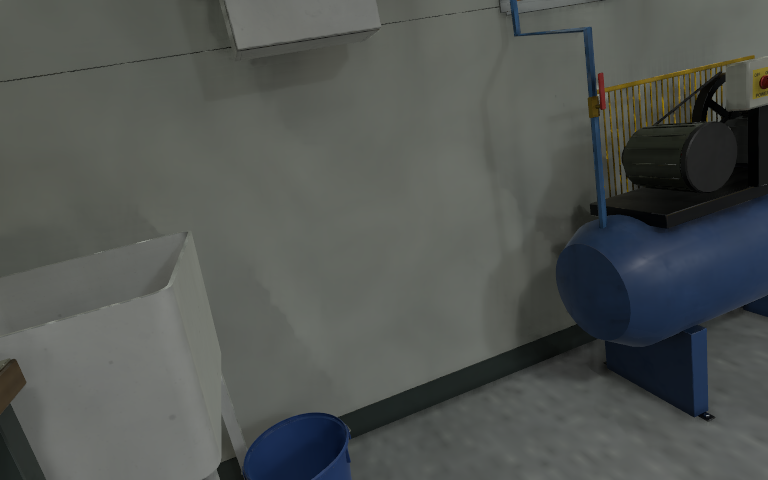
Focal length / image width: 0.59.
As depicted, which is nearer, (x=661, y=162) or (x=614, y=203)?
(x=661, y=162)

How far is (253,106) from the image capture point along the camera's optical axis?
1.31 meters

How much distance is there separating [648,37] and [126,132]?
1790mm

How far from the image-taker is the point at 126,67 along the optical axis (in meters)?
1.20

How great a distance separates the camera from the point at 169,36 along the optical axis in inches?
47.89

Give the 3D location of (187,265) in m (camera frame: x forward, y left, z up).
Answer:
(0.947, 0.401, -0.052)

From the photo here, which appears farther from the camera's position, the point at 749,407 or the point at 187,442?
the point at 749,407

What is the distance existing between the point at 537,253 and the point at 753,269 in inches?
24.87

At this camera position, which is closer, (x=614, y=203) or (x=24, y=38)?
(x=24, y=38)

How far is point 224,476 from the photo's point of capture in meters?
1.48

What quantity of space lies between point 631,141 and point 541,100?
1.095 ft

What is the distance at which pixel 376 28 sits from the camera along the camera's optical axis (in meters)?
1.16

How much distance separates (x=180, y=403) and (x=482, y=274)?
45.64 inches

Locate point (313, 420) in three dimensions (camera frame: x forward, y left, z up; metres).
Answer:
(1.348, 0.205, -0.524)

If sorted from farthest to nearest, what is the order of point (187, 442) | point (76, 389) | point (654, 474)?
1. point (654, 474)
2. point (187, 442)
3. point (76, 389)

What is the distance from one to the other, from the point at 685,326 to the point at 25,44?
6.135 ft

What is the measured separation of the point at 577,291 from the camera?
4.568 feet

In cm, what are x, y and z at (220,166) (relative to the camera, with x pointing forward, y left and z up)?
(131.5, 46.3, 20.8)

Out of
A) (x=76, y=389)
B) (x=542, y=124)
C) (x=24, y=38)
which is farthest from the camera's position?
(x=542, y=124)

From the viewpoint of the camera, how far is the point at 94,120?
47.08 inches

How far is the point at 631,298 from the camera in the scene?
1.24 meters

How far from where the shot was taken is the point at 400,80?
4.723ft

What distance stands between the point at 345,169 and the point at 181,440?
0.90 m
